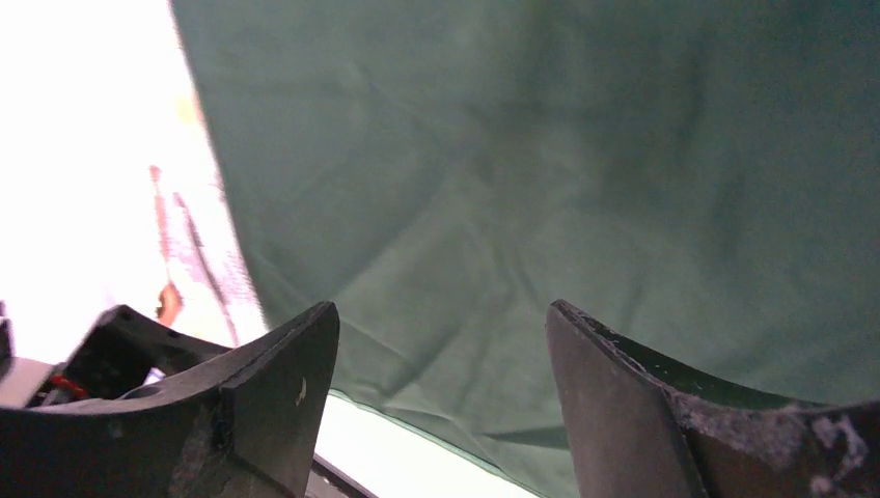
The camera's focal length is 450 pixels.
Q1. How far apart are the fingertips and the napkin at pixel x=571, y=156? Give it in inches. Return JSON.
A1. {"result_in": 3.3}

